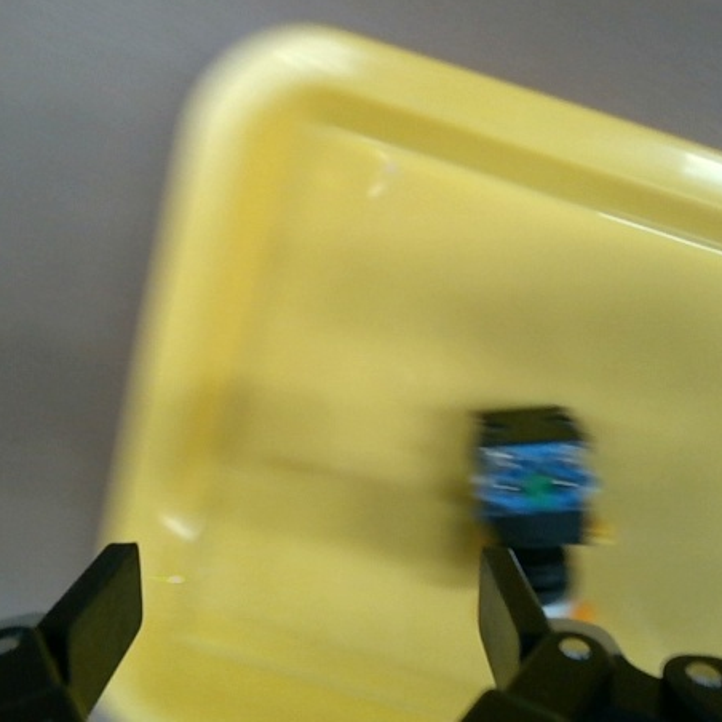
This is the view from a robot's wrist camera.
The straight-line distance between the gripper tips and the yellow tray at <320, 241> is 4 inches.
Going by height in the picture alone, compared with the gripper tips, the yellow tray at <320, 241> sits higher.
